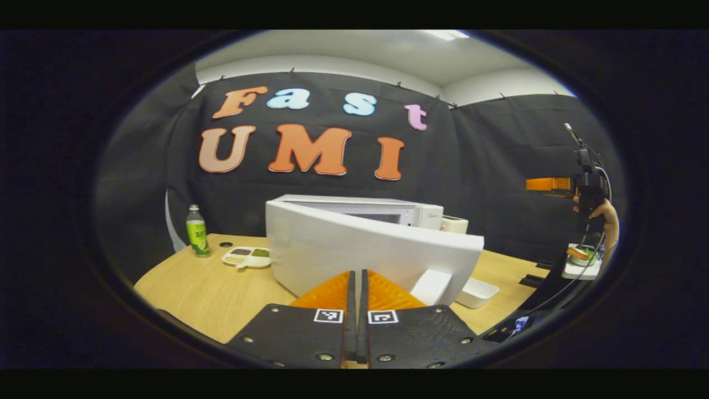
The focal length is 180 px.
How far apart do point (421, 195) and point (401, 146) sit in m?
0.386

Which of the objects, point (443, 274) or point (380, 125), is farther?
point (380, 125)

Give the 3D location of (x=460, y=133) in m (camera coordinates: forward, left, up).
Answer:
(1.193, -0.880, 0.659)

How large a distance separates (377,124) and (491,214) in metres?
1.016

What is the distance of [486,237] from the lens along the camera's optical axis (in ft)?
3.139

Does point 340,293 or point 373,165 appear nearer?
point 340,293

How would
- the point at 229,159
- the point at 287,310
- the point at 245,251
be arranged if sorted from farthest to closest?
1. the point at 229,159
2. the point at 245,251
3. the point at 287,310

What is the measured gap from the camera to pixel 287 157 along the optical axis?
33.13 inches

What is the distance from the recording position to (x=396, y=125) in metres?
1.041

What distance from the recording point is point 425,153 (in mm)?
1102

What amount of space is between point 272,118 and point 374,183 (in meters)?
0.723

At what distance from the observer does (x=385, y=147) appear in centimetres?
100.6

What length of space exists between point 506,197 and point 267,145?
1.467 metres

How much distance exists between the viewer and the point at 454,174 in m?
1.183

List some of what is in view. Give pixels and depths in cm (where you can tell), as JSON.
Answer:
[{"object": "empty white tray", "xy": [477, 291]}, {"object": "white microwave", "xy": [354, 208]}, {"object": "divided food tray", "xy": [246, 256], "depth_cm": 52.3}, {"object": "green bottle", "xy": [195, 230]}, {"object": "handle", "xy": [431, 286]}, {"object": "wooden table", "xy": [188, 288]}]

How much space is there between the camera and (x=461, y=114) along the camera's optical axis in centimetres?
117.2

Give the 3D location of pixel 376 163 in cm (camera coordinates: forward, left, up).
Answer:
(99.1, -12.6, 25.7)

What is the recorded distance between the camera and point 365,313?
0.082m
